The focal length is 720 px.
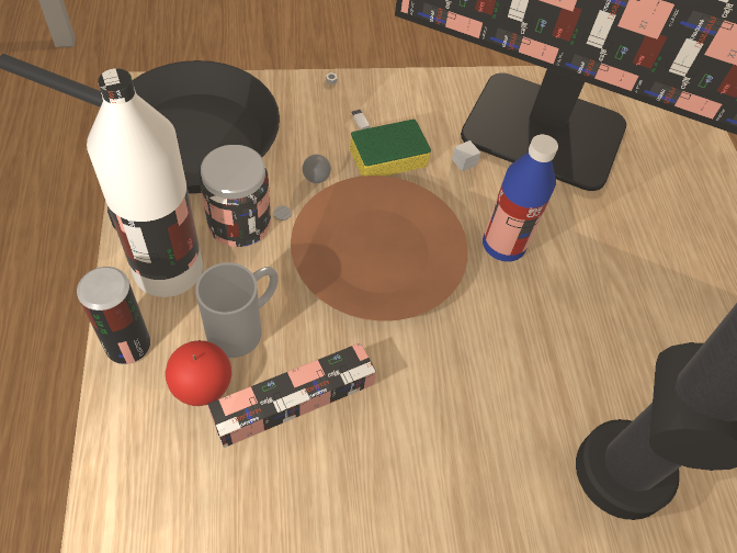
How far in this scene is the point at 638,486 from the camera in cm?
75.5

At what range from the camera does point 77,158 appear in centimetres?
209.3

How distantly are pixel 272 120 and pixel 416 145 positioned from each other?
0.207 meters

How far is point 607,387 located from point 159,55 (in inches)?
77.72

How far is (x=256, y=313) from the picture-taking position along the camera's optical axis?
0.806 metres

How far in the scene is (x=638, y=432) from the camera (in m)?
0.705

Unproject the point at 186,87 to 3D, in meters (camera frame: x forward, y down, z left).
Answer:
(1.069, -0.283, 0.271)

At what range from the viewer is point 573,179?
1032mm

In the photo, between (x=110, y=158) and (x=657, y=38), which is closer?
(x=110, y=158)

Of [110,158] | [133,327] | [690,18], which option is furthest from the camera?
[690,18]

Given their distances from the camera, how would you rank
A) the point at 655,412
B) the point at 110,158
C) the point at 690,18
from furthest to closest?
the point at 690,18 → the point at 110,158 → the point at 655,412

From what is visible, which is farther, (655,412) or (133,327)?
(133,327)

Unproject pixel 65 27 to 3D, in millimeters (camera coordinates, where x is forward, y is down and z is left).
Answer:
(2279, -796, 972)

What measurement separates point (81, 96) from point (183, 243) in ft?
1.104

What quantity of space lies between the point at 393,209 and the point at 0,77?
5.985 ft

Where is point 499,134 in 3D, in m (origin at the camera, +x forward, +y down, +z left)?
(1.069, -0.209, -0.193)

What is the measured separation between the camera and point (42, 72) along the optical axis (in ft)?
3.259

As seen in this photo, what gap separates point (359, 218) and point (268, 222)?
124mm

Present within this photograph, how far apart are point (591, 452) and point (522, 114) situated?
0.533 metres

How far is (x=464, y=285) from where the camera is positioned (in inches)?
36.69

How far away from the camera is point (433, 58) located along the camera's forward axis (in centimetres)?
244.4

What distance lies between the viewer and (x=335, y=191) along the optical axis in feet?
3.213
